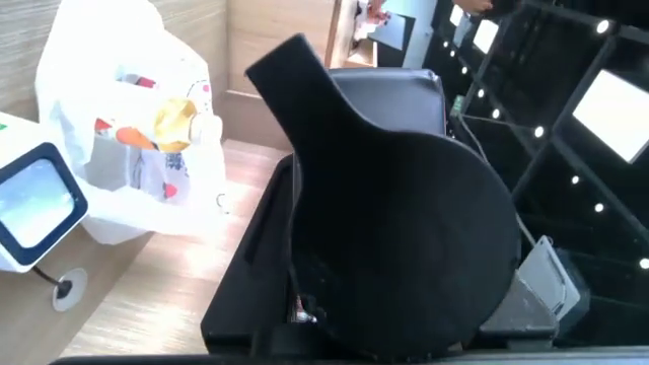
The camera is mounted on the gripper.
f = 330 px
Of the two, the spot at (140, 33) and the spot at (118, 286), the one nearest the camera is the spot at (140, 33).
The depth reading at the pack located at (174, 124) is 36.0 centimeters.
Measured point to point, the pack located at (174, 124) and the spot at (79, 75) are 10.4 centimeters apart.
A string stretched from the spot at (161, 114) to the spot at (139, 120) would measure 2.6 centimeters.
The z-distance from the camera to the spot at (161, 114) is 35.3 centimeters.
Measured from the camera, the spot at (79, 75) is 33.8 centimeters away.
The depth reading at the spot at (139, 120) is 35.5 centimeters.
